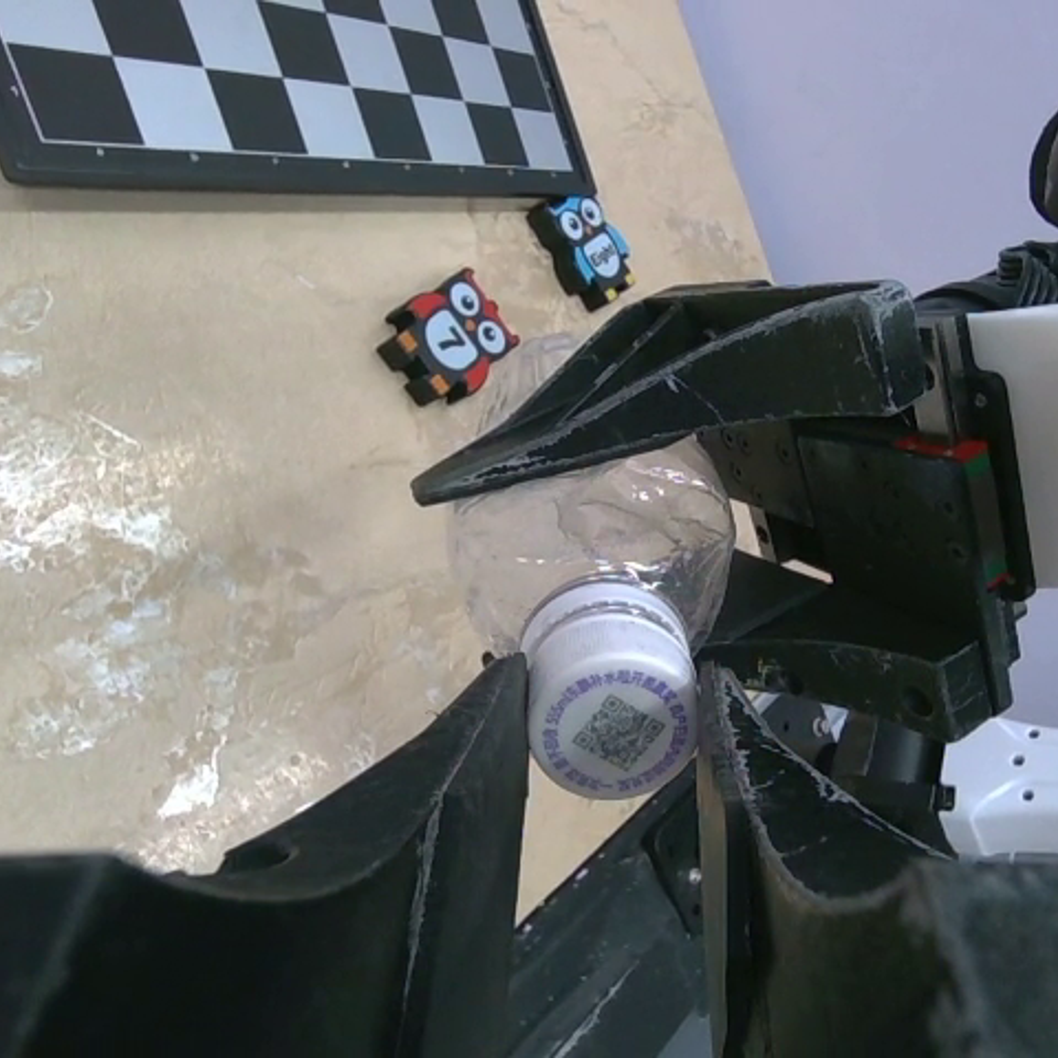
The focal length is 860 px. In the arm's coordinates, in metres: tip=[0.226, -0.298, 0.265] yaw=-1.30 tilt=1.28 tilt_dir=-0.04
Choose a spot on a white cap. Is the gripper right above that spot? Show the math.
White cap: at (611, 721)
Spot straight below the gripper: (136, 746)
Error right in the image ~ -0.007 m, ignoring height (the point only appears right of the landing spot because of the viewpoint)
Error up in the image ~ -0.009 m, ignoring height (the point only appears above the landing spot because of the viewpoint)
Image right, in the arm's axes = (cos(yaw), sin(yaw)) = (cos(-1.30), sin(-1.30)) = (0.267, -0.964)
Image up, in the arm's axes = (-sin(yaw), cos(yaw)) = (0.964, 0.267)
Move = error right * image right + error up * image up = -0.007 * (0.267, -0.964) + (-0.009) * (0.964, 0.267) = (-0.011, 0.004) m
Target = tip + move = (0.226, -0.298) + (-0.011, 0.004) = (0.215, -0.294) m
Length of the move = sqrt((-0.011)**2 + 0.004**2) = 0.012 m
Lined up (within 0.02 m)? 0.012 < 0.02, so yes
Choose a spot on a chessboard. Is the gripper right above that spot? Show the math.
Chessboard: at (338, 98)
Spot straight below the gripper: (136, 746)
Error right in the image ~ 0.028 m
Error up in the image ~ 0.297 m
Image right, in the arm's axes = (cos(yaw), sin(yaw)) = (cos(-1.30), sin(-1.30)) = (0.267, -0.964)
Image up, in the arm's axes = (-sin(yaw), cos(yaw)) = (0.964, 0.267)
Move = error right * image right + error up * image up = 0.028 * (0.267, -0.964) + 0.297 * (0.964, 0.267) = (0.294, 0.052) m
Target = tip + move = (0.226, -0.298) + (0.294, 0.052) = (0.520, -0.246) m
Length of the move = sqrt(0.294**2 + 0.052**2) = 0.299 m
Lined up (within 0.02 m)? 0.299 >= 0.02, so no
